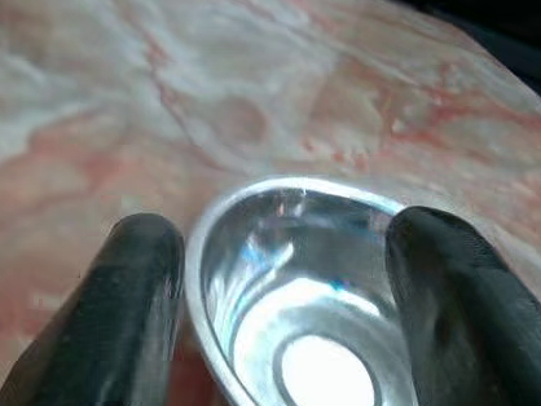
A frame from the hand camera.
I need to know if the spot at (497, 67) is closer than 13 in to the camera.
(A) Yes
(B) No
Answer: (B) No
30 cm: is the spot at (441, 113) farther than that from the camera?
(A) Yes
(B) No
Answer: (A) Yes
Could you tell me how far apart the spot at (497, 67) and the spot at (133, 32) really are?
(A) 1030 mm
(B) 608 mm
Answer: (B) 608 mm
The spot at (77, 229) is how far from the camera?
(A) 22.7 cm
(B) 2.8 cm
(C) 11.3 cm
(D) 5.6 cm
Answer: (A) 22.7 cm
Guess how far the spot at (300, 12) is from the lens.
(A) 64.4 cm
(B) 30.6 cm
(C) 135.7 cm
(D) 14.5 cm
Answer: (A) 64.4 cm
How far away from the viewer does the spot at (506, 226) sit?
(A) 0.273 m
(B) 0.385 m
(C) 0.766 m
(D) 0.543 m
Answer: (B) 0.385 m
